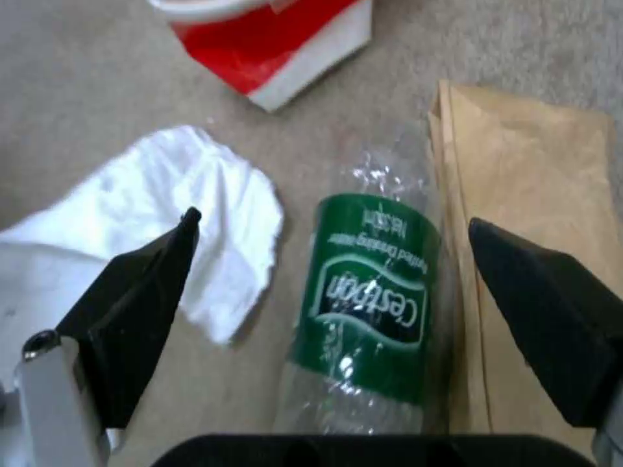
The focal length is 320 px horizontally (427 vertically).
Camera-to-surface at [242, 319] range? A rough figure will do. 17cm, roughly.
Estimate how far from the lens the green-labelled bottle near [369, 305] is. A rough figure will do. About 11cm from the camera.
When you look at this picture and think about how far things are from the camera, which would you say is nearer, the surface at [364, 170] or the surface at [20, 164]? The surface at [364, 170] is nearer.
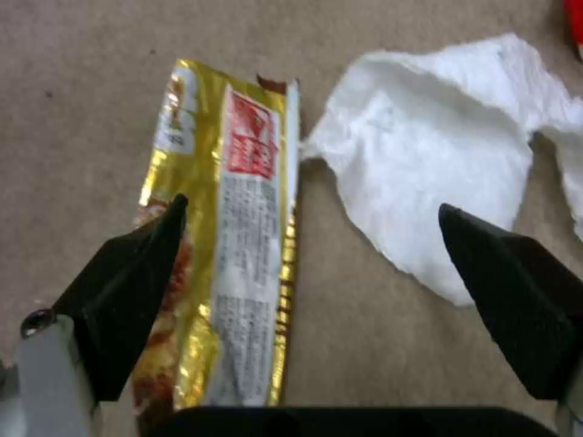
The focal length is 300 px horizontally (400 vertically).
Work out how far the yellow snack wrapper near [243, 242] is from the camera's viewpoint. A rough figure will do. The yellow snack wrapper near [243, 242] sits about 14cm away.
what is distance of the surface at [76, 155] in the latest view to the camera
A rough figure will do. Approximately 17cm.
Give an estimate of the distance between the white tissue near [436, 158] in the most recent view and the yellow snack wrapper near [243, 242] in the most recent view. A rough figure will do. Around 11cm.
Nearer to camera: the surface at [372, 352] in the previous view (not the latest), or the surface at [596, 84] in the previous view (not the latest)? the surface at [372, 352] in the previous view (not the latest)
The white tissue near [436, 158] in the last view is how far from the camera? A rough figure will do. It's roughly 16cm from the lens.
